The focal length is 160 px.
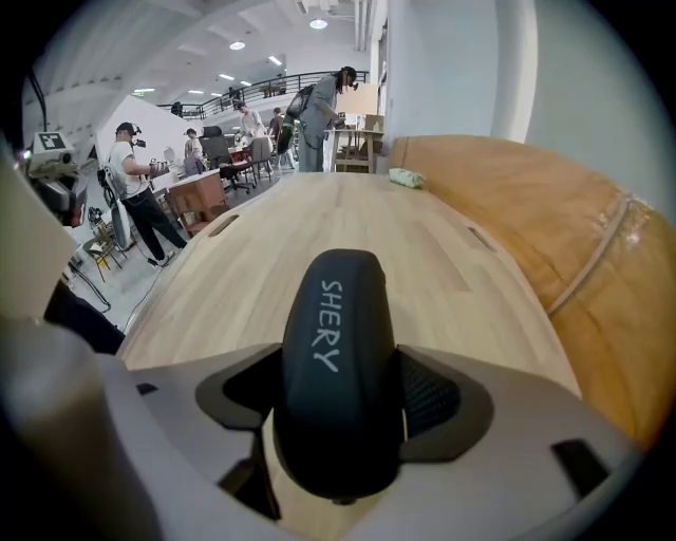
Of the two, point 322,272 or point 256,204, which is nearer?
point 322,272

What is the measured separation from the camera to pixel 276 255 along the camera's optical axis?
26.9 centimetres

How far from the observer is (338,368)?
0.256ft

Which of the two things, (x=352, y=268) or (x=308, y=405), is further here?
(x=352, y=268)

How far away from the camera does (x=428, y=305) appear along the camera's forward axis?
194mm

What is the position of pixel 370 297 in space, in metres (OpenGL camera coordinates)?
(0.023, -0.021, -0.109)

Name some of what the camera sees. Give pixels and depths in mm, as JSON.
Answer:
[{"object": "black case", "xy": [336, 348], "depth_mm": 84}]

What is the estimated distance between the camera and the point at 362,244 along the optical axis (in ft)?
0.97

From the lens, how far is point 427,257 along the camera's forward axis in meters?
0.27

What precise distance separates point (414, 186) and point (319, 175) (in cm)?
48.4

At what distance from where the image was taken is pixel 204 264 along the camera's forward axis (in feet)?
0.82

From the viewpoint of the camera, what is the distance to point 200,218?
1607 millimetres

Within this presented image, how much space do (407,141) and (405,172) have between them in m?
0.59

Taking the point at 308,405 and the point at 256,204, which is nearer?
the point at 308,405

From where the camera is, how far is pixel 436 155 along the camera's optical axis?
1.924 feet

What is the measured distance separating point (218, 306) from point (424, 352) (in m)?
0.24

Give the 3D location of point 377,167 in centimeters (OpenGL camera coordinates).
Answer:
(42.4, 106.8, -151.1)

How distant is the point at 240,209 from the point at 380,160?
1.56 meters
